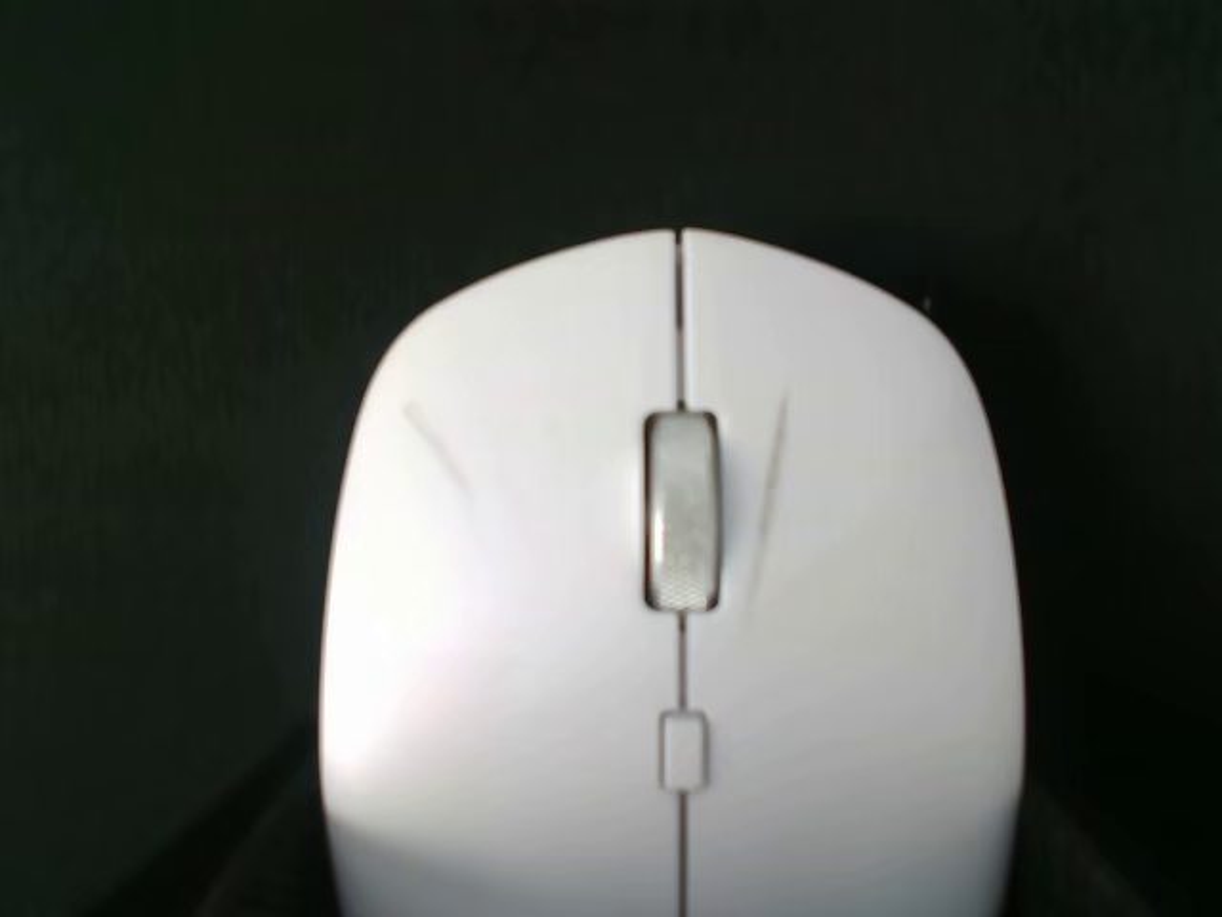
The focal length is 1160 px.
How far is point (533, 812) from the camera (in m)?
0.09
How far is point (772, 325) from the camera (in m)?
0.10
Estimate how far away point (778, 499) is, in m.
0.09
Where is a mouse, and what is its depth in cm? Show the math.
Pixel: (673, 639)
Edge pixels: (329, 573), (1014, 573)
Size in the image = 1014 - 329 = 685 px
Actual size ≈ 5.6 cm
Distance = focal length × actual size / size in the image = 1160 × 5.6 / 685 = 9.5 cm
